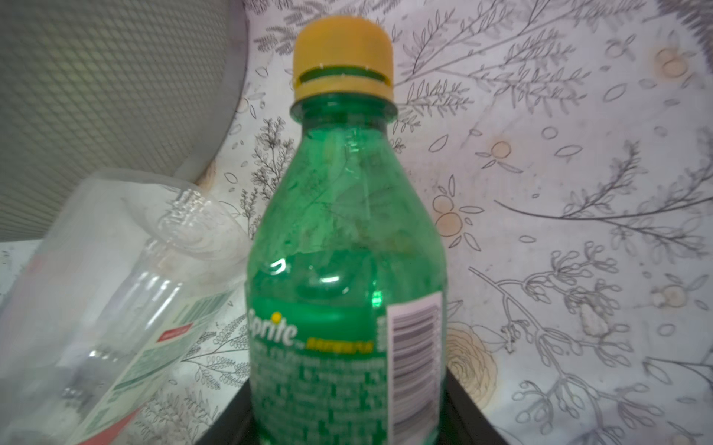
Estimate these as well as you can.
Measured from the camera, point x=255, y=75 sits behind point x=181, y=309 by 6.1cm.
From where the picture was taken, point x=631, y=377 is about 10.6cm away.
The camera sees point x=613, y=327 at a depth of 10.9cm.
Along the camera's viewing axis, point x=224, y=62 is 14.1cm out.
